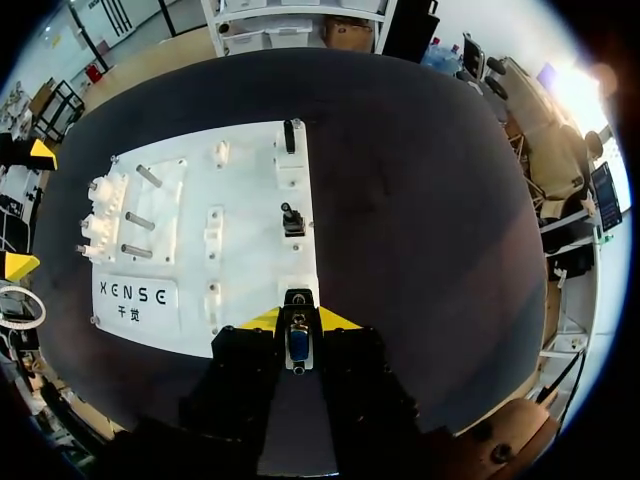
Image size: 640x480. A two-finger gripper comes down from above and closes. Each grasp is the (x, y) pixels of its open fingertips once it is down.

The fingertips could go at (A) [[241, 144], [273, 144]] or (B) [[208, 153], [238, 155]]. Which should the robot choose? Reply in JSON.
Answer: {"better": "B", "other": "misses"}

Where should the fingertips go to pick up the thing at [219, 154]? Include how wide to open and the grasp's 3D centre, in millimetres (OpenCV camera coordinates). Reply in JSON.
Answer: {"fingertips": [[209, 154], [236, 152]], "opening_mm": 33, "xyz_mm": [-94, -88, 208]}

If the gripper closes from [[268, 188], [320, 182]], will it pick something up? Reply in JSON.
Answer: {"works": false, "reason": "slips"}

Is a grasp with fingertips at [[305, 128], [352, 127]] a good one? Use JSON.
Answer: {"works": false, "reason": "misses"}

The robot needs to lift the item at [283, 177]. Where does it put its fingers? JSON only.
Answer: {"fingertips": [[264, 155], [316, 146]]}

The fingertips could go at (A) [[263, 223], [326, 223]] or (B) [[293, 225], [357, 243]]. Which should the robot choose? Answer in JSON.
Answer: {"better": "A", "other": "finger_hits_object"}

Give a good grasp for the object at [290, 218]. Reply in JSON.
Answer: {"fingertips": [[272, 226], [316, 224]]}

